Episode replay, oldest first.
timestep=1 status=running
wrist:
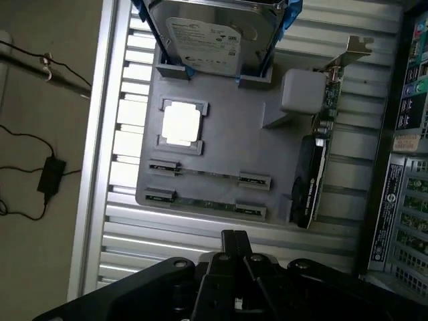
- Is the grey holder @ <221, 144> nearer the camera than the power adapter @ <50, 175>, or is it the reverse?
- The grey holder.
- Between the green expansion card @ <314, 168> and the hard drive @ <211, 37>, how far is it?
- 0.151 m.
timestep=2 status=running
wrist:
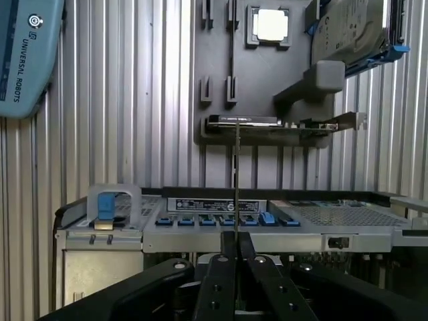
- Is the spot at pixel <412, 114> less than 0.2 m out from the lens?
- No.
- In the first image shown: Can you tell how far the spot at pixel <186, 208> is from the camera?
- 0.332 m.
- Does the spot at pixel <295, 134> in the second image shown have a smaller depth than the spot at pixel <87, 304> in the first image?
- No.
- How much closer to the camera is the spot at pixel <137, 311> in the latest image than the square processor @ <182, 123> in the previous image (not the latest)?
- 0.225 m.
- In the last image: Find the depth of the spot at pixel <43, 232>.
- 0.374 m.
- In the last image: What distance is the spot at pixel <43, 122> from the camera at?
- 0.369 m.
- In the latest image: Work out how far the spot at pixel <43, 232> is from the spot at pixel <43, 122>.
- 0.158 m.
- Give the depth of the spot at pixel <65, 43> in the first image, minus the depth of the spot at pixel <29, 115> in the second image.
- 0.820 m.
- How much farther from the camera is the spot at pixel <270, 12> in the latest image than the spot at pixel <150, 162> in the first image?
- 0.065 m.
